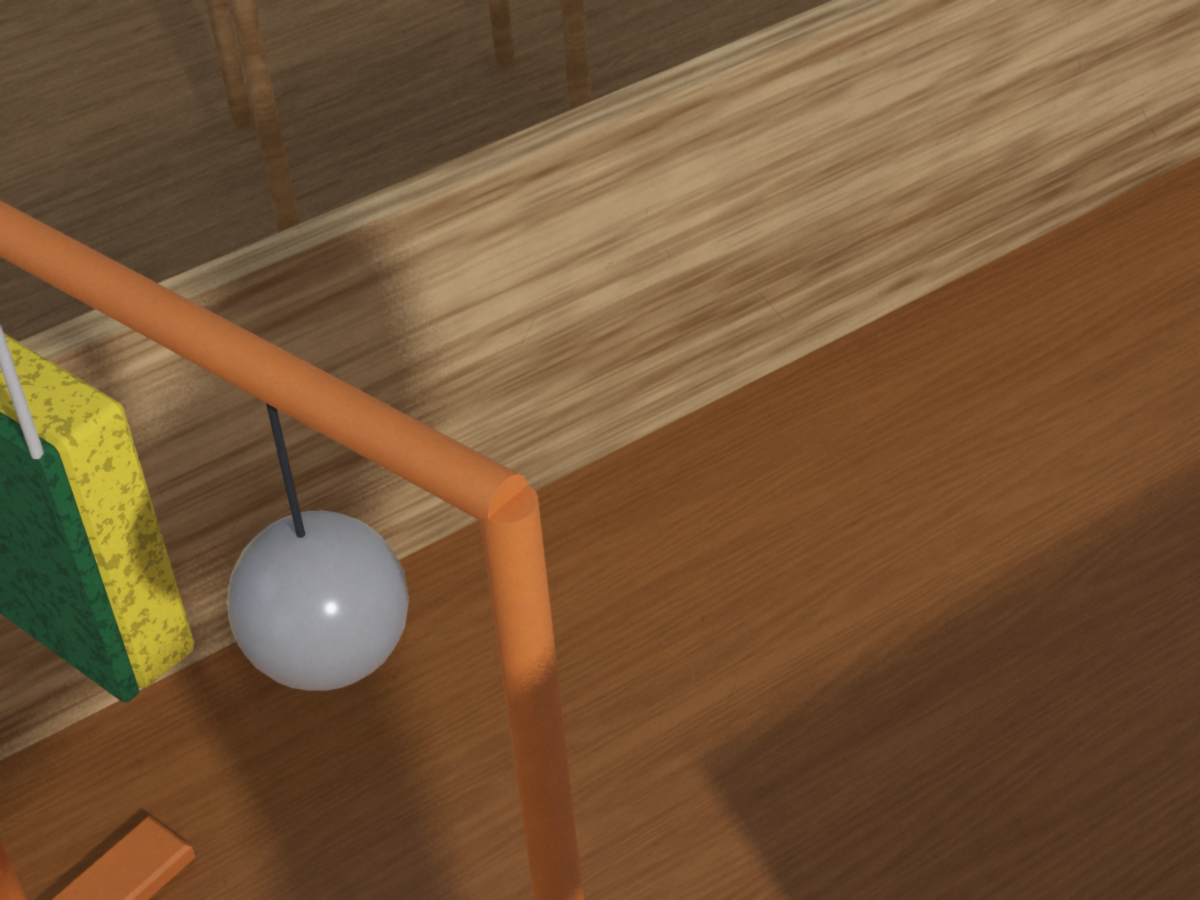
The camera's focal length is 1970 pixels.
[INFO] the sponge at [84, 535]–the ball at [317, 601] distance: 0.13 m
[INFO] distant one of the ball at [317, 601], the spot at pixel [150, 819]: the spot at pixel [150, 819]
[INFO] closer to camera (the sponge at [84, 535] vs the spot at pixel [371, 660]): the spot at pixel [371, 660]
